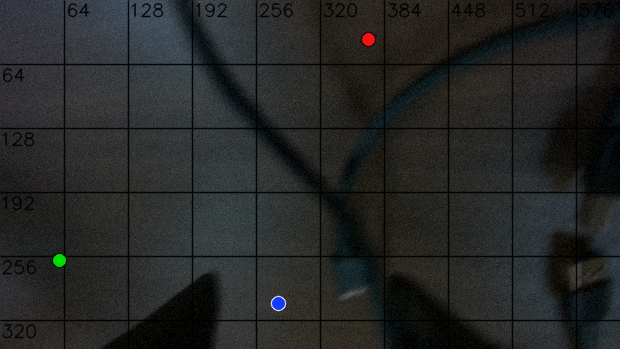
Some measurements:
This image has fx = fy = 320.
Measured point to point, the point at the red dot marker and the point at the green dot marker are 25.7 centimetres apart.
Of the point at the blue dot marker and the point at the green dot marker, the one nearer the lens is the point at the blue dot marker.
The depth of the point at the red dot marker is 10.2 centimetres.
